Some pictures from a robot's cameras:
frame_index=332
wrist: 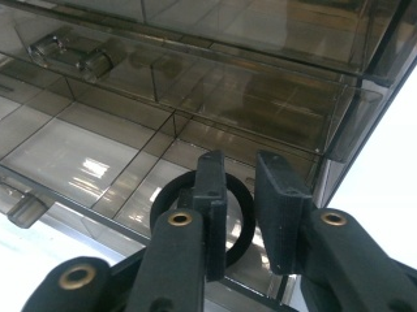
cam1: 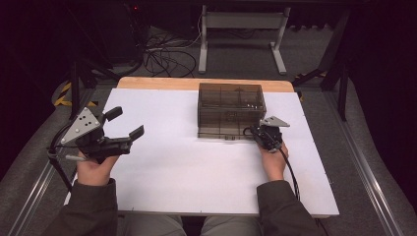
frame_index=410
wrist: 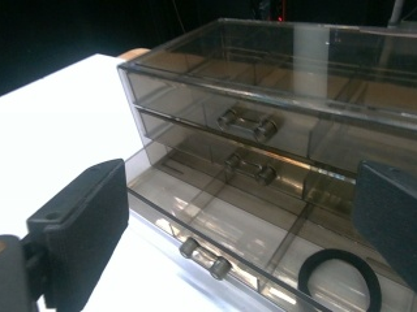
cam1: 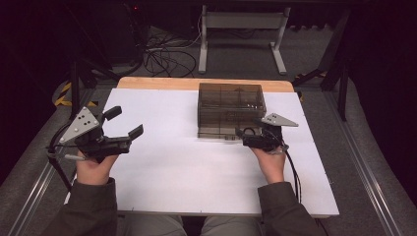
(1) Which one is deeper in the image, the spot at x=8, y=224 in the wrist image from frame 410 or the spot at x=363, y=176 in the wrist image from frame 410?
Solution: The spot at x=8, y=224 in the wrist image from frame 410
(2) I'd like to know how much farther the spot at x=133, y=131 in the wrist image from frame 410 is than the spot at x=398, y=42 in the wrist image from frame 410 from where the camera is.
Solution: 13.3 centimetres
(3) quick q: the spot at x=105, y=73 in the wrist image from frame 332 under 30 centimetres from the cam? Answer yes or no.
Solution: Yes
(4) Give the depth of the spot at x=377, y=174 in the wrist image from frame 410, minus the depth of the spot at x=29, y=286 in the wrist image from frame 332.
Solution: -2.2 centimetres
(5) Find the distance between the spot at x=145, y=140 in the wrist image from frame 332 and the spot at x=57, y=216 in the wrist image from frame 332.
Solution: 5.7 centimetres
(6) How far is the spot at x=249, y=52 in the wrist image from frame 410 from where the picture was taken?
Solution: 27.1 centimetres
